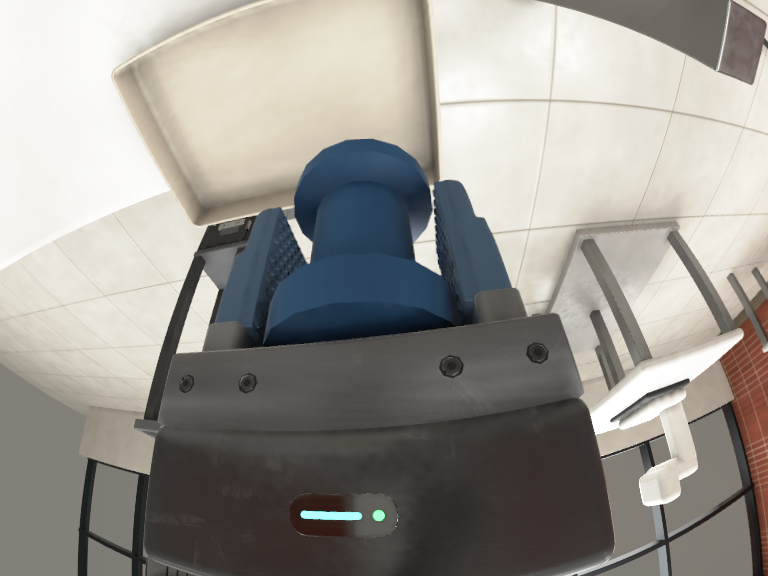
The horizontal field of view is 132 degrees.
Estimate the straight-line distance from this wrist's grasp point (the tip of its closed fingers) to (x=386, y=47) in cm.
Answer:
15.0

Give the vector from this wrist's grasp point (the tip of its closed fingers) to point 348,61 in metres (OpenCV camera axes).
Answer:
(-0.017, -0.132, 0.062)

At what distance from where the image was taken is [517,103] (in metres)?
0.913

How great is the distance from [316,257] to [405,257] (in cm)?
2.7

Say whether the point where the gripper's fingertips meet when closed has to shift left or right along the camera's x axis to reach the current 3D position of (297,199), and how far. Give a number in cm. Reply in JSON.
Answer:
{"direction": "left", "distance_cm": 2.6}

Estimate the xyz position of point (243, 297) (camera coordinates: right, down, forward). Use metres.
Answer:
(-0.040, 0.003, 0.091)

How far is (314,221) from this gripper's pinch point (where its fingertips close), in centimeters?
2.0

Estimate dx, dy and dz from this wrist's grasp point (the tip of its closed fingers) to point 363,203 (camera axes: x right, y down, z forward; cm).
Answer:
(0.1, -0.5, -2.3)

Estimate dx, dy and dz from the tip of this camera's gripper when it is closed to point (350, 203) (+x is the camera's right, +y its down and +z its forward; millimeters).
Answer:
(-3, -5, -23)

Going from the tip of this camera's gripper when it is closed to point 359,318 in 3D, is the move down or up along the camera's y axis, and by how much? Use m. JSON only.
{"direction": "down", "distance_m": 0.029}

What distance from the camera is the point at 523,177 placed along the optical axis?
1.147m

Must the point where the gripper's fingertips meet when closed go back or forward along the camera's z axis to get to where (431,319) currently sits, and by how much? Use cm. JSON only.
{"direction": "back", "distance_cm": 5.3}

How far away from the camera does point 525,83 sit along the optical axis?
33.63 inches

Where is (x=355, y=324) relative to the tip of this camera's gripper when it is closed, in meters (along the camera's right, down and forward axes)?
(0.001, 0.031, -0.055)

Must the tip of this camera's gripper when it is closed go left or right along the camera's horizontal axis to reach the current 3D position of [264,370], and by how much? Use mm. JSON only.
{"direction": "left", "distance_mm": 18}

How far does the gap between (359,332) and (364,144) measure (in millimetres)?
72

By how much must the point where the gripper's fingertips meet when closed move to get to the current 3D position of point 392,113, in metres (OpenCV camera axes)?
(0.014, -0.107, 0.096)

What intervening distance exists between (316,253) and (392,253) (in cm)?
2.4

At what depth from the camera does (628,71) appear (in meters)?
0.759

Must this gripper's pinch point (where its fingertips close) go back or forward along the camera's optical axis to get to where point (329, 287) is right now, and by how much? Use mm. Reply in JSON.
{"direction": "back", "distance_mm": 57}
